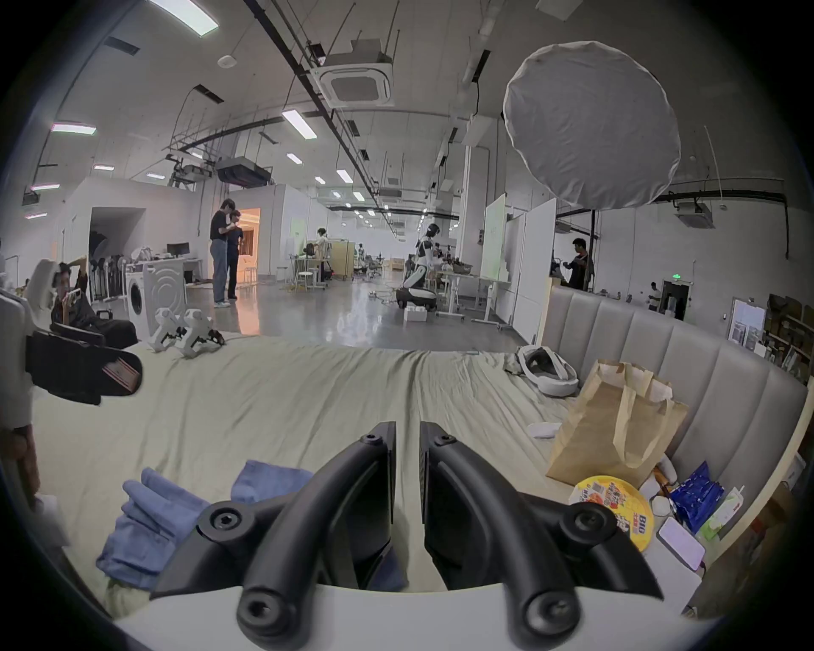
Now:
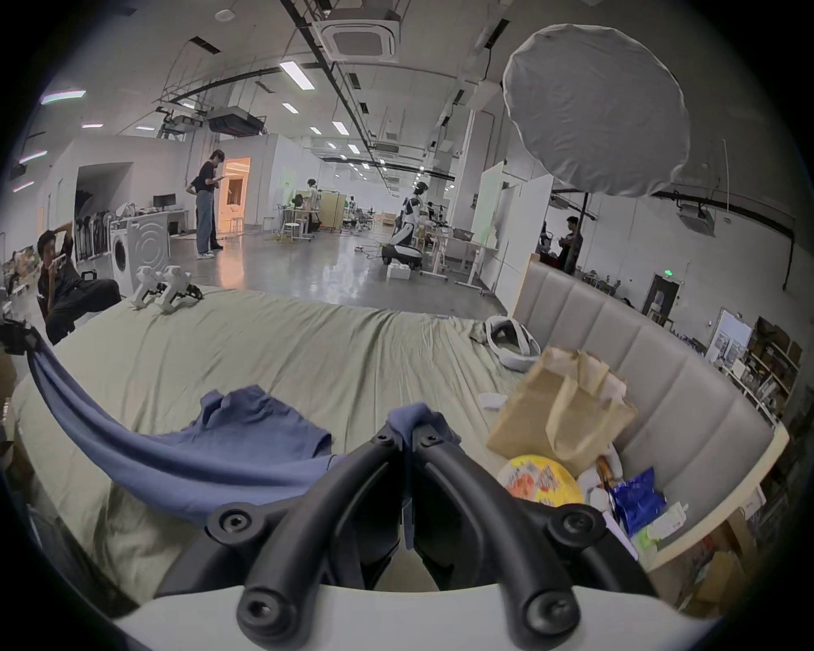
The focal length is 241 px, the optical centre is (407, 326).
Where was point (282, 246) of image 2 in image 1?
[296, 296]
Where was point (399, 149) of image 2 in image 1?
[401, 193]
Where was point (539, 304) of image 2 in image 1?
[568, 328]
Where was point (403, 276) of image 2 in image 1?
[420, 318]
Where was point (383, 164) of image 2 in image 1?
[387, 210]
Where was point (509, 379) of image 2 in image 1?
[552, 406]
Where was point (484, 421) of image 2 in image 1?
[538, 451]
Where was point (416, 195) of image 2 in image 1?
[428, 237]
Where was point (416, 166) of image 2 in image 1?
[420, 209]
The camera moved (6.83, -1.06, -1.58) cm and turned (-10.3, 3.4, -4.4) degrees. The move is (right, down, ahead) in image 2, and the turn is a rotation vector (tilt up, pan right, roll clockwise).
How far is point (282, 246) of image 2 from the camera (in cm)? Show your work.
Same point in image 1: (296, 296)
Lens distortion: too large to triangulate
Estimated depth ~ 439.4 cm
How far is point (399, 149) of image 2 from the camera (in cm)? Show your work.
Same point in image 1: (401, 193)
Lens distortion: too large to triangulate
Estimated depth ~ 596.4 cm
